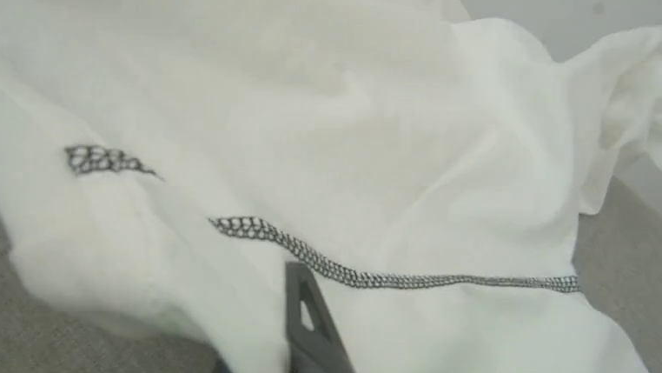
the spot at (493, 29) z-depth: 25.9 centimetres
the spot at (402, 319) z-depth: 15.1 centimetres
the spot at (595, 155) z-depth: 25.6 centimetres
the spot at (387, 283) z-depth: 16.1 centimetres
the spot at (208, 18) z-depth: 18.0 centimetres
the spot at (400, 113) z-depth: 21.3 centimetres
